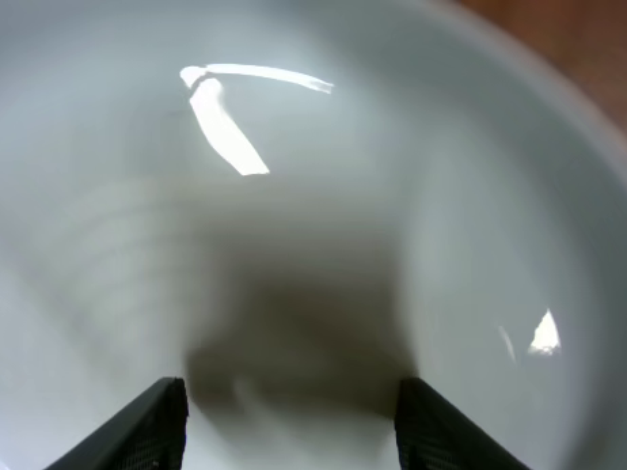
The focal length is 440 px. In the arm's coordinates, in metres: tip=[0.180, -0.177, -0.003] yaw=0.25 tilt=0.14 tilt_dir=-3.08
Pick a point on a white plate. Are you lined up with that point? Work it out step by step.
White plate: pixel (285, 201)
Going straight down, the gripper lands at: (286, 387)
Offset right in the picture ≈ 0.000 m
Offset up in the picture ≈ 0.043 m
Picture right, in the arm's axes = (cos(yaw), sin(yaw)) = (cos(0.25), sin(0.25)) = (0.969, 0.247)
Picture up, in the arm's axes = (-sin(yaw), cos(yaw)) = (-0.247, 0.969)
Move = offset right × picture right + offset up × picture up = 0.000 × (0.969, 0.247) + 0.043 × (-0.247, 0.969) = (-0.011, 0.042) m
Target = tip + move = (0.180, -0.177) + (-0.011, 0.042) = (0.169, -0.135) m
Length of the move = √((-0.011)² + 0.042²) = 0.043 m
Lined up (within 0.02 m)? 0.043 ≥ 0.02, so no
